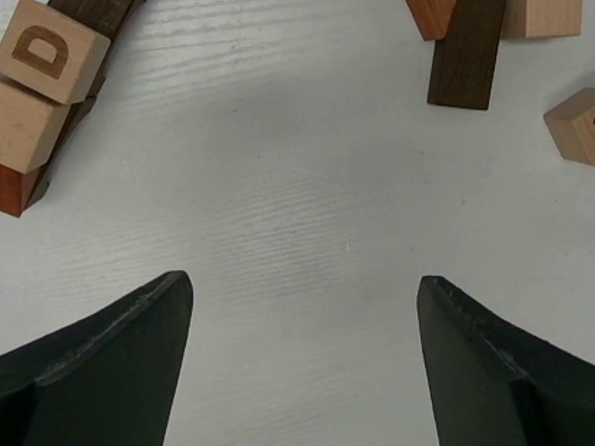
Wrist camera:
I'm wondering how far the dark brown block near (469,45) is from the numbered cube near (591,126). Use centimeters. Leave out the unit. 7.7
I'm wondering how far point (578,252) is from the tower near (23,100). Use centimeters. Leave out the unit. 30.6
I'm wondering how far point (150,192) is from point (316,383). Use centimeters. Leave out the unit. 14.7
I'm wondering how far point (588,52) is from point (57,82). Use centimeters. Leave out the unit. 27.0
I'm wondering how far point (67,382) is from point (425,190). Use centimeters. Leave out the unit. 25.3
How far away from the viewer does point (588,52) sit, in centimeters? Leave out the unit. 30.1
